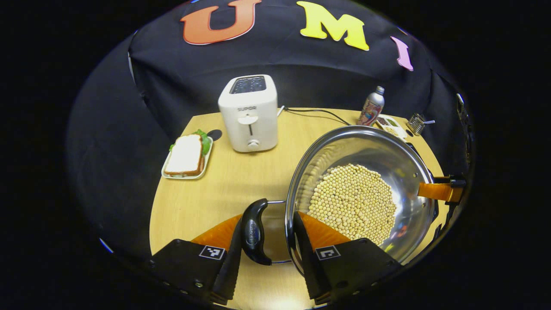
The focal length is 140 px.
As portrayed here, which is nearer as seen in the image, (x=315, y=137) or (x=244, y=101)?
(x=244, y=101)

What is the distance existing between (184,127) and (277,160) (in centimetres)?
53.0

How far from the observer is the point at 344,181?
205 mm

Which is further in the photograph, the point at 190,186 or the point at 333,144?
the point at 190,186

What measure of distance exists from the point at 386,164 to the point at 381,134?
0.073 meters

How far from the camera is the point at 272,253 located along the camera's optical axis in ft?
0.610

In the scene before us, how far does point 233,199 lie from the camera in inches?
10.21

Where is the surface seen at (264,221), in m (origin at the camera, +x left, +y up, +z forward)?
(0.017, -0.134, 0.231)

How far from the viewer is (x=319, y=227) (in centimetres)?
10.1

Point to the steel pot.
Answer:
(400,164)

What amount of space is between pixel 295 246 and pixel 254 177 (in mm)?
213

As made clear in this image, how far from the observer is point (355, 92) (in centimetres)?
49.9

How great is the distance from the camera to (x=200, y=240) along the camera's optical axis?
76mm

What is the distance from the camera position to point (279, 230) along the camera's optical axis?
21.8cm

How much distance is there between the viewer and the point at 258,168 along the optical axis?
0.310m

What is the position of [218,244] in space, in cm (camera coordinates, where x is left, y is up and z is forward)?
(4.0, -7.2, 7.5)

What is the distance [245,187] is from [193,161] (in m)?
0.140

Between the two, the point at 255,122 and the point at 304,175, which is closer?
the point at 304,175
